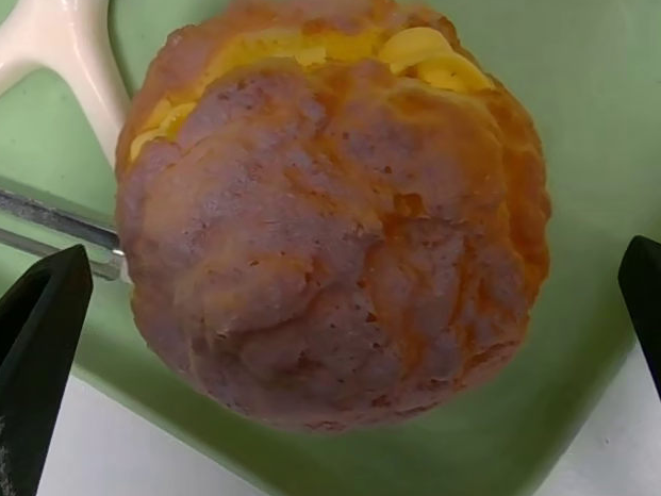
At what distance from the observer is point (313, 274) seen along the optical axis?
9.3cm

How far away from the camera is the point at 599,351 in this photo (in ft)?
0.467

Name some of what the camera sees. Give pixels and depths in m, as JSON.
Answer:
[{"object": "pink-brown bun", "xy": [341, 208], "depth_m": 0.094}]

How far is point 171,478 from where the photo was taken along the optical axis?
0.162m

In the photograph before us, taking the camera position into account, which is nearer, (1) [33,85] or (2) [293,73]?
(2) [293,73]

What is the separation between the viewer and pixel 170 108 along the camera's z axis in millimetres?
112

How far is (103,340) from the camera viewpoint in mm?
159

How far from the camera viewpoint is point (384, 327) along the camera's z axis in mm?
96

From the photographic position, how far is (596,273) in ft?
0.469

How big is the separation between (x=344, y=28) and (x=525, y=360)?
77 millimetres

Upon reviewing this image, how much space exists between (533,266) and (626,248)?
0.044 m

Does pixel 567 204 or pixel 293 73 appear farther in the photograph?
pixel 567 204

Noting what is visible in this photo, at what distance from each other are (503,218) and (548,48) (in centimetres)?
5.6

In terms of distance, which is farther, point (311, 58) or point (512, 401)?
point (512, 401)

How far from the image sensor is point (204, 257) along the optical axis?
0.098m

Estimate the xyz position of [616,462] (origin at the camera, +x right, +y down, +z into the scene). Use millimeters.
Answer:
(60, 45, 146)

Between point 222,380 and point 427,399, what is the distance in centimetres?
3.1

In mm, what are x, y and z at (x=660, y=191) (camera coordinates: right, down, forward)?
(64, -11, 140)
